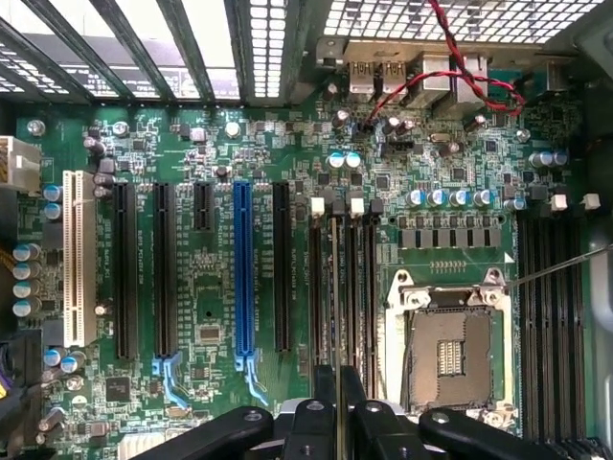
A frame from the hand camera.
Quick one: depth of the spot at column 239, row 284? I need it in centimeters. approx. 19.8 cm
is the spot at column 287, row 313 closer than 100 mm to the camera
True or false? false
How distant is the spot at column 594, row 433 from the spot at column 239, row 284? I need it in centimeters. approx. 22.6 cm
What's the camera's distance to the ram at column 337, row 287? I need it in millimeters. approx. 205 mm
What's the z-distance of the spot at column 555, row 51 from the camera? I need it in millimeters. approx. 190 mm
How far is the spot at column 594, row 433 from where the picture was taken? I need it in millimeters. approx. 221 mm
